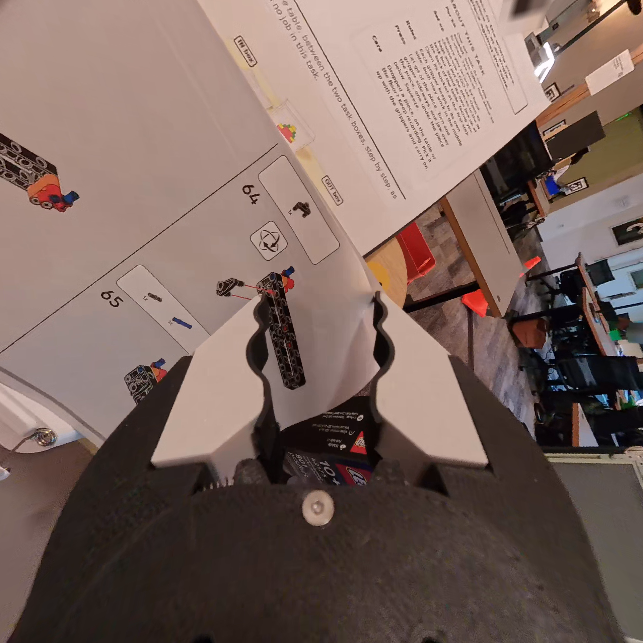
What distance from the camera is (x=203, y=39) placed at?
11.3cm

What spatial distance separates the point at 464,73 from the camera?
0.170 m

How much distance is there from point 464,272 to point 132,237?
3480 mm

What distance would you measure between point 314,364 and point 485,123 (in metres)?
0.192

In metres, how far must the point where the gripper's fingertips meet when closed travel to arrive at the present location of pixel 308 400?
0.065

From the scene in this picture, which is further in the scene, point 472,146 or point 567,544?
point 472,146

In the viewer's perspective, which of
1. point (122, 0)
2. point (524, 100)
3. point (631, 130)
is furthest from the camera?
point (631, 130)

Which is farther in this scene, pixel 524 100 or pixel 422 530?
pixel 524 100

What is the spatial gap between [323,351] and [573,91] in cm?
641.1

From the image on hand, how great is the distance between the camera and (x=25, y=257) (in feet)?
0.419

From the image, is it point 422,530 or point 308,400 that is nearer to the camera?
point 422,530

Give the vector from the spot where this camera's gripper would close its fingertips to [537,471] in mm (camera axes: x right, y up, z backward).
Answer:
(47, -48, 93)

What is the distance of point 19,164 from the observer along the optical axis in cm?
11.8

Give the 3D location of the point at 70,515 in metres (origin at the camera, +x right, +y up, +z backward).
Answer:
(-0.048, -0.037, -0.052)

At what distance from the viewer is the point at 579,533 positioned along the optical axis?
50 millimetres

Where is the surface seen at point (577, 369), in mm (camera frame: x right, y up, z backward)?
(2992, -557, -3148)

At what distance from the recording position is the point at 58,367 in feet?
0.474

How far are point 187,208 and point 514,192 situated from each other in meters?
3.471

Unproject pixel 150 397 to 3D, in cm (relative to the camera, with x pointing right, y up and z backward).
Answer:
(-4.8, -2.1, -7.5)

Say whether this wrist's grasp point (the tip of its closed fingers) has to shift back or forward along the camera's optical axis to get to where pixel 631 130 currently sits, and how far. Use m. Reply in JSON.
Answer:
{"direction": "forward", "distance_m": 4.769}

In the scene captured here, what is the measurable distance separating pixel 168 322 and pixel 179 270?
0.030 meters

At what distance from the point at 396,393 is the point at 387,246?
104mm

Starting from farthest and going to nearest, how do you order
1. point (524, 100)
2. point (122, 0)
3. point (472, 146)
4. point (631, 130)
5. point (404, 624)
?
point (631, 130) > point (524, 100) > point (472, 146) > point (122, 0) > point (404, 624)

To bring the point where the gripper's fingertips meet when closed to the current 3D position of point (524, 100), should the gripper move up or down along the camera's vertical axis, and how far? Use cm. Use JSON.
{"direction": "up", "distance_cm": 14.9}

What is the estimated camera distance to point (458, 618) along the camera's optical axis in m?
0.038

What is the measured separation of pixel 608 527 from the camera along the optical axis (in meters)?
0.382

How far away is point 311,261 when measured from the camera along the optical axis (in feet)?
0.469
